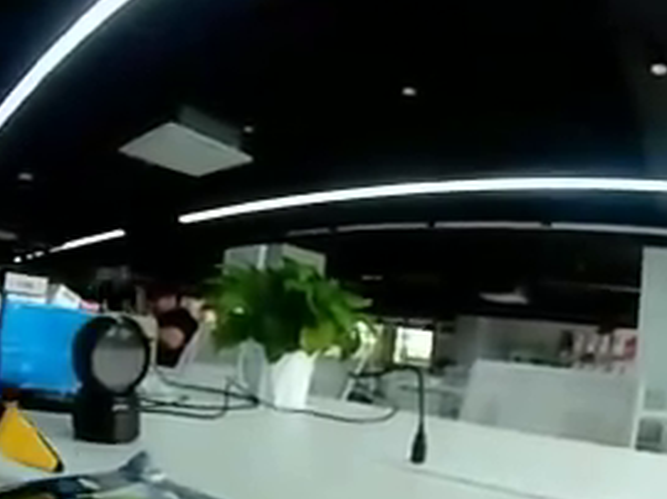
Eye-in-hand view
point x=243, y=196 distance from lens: 5.26 m
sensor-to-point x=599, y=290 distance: 4.69 m
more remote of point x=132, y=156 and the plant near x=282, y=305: point x=132, y=156
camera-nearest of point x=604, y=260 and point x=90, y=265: point x=604, y=260
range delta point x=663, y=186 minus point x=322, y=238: -2.24 m
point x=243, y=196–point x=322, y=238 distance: 0.98 m
